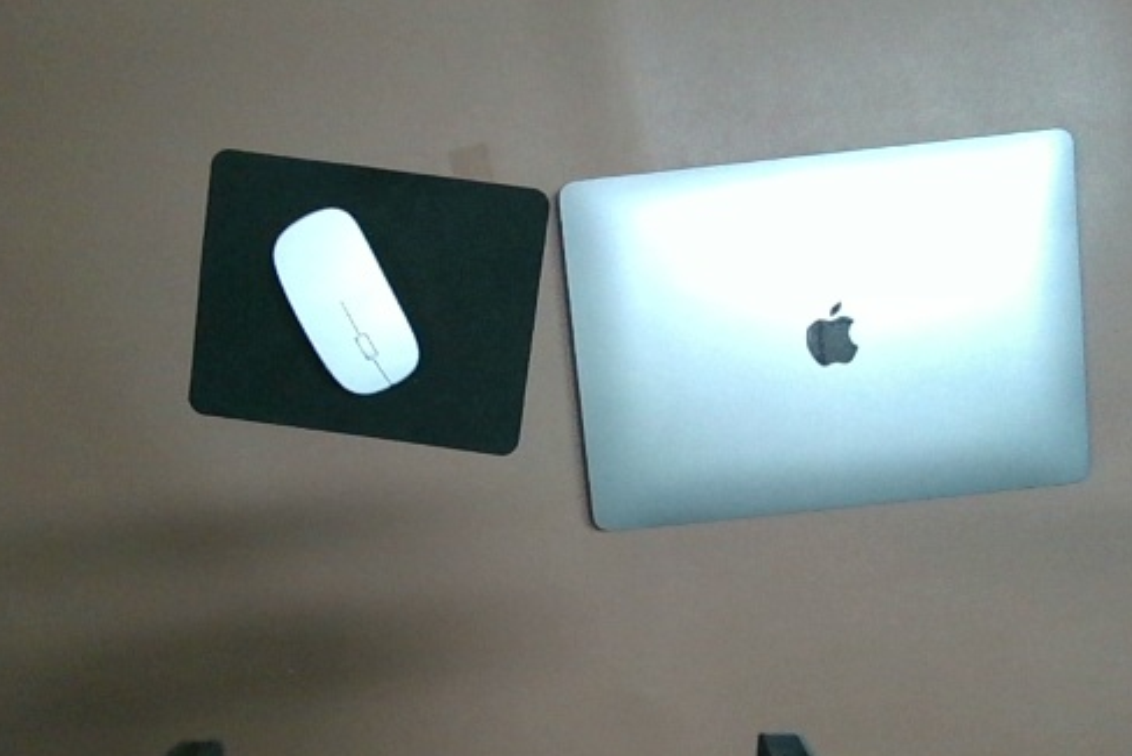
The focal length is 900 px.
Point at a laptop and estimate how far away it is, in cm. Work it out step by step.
Position in the image: (817, 331)
Opposite edges: (574, 359), (1082, 303)
Size in pixels = √((1082 - 574)² + (359 - 303)²) = 511 px
True size ≈ 30.6 cm
Depth = focal length × true size / size in pixels = 900 × 30.6 / 511 = 53.9 cm
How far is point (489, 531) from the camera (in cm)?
56.1
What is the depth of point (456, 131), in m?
0.54
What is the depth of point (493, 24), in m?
0.53
